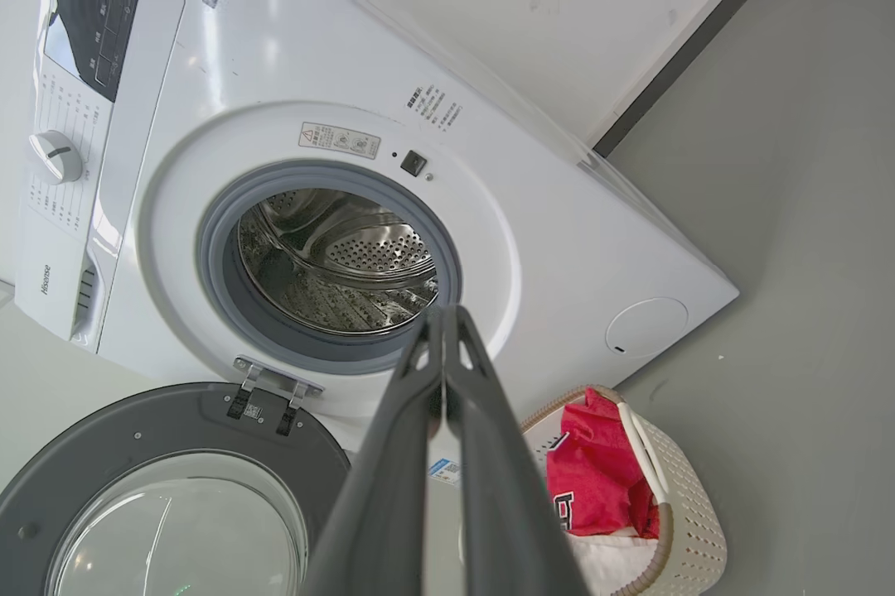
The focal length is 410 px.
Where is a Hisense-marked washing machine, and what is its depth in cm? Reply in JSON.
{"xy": [244, 121], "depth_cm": 41.3}
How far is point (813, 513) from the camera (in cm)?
40.1
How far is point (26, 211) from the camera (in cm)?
47.2
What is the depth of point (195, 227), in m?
0.493
